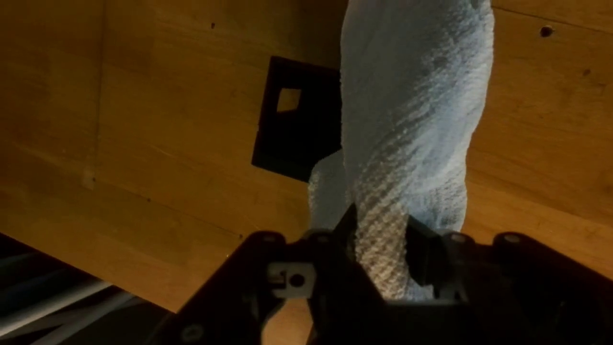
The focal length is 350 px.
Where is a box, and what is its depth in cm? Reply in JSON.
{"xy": [275, 165], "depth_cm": 40.2}
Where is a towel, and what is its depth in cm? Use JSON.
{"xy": [411, 110], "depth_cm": 14.6}
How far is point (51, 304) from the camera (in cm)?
86.6
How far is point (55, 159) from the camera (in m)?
0.494
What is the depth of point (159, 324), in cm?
100.5
